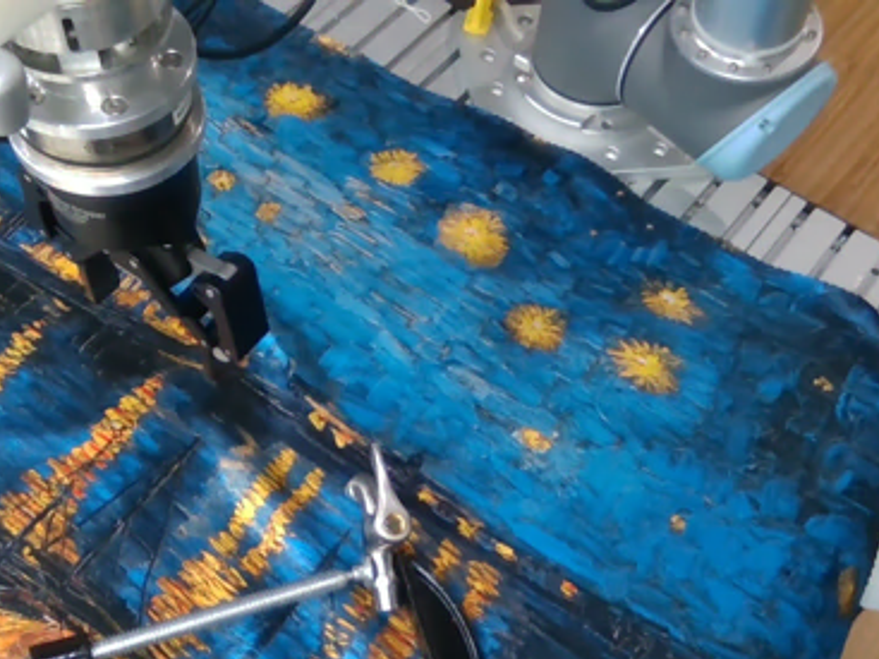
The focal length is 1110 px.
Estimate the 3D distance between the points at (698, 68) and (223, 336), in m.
0.481
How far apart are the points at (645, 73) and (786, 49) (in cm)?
12.2
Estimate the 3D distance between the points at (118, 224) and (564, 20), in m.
0.566
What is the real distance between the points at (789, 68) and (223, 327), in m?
0.516
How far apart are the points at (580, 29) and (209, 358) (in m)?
0.512
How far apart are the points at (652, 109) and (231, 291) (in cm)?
51.4
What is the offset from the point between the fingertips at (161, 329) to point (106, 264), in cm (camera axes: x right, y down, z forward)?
-3.1, -3.7, -0.4
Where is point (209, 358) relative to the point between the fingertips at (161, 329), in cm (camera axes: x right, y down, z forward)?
3.4, 2.0, -4.1
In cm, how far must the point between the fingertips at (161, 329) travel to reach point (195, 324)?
7.4
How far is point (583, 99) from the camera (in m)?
0.987
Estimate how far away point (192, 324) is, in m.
0.582
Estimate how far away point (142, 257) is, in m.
0.558
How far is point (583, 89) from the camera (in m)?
0.979
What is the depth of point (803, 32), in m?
0.800
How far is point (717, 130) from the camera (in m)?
0.872
